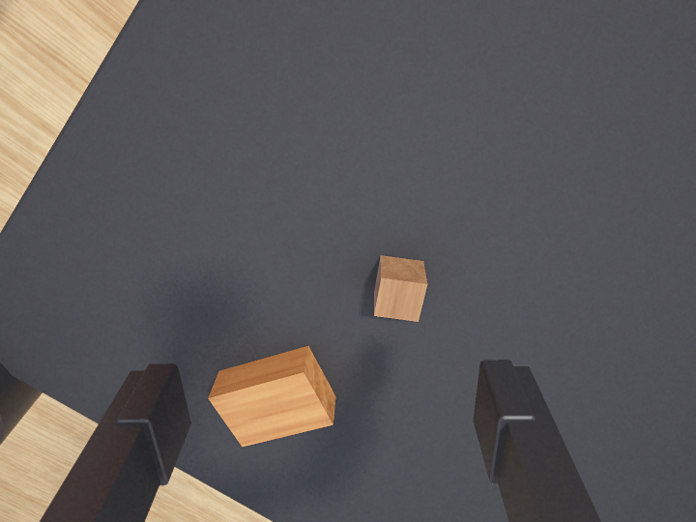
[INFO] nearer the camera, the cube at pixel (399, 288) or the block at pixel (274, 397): The cube
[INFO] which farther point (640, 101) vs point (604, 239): Point (604, 239)
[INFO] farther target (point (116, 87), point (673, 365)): Point (673, 365)
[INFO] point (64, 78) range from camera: 0.90 metres
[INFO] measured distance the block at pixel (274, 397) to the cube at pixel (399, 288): 0.09 metres
